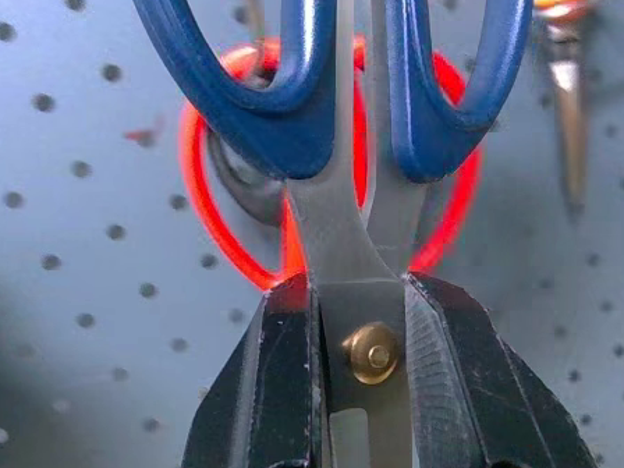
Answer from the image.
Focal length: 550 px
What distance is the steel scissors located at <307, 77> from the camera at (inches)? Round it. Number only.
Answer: 3
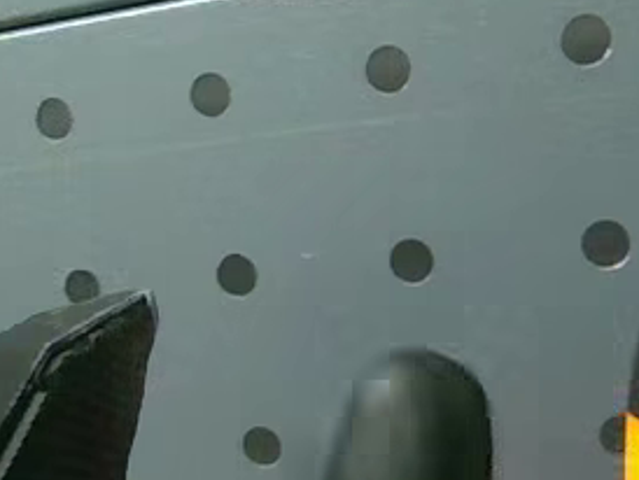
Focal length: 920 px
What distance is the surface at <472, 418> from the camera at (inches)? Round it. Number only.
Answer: 4
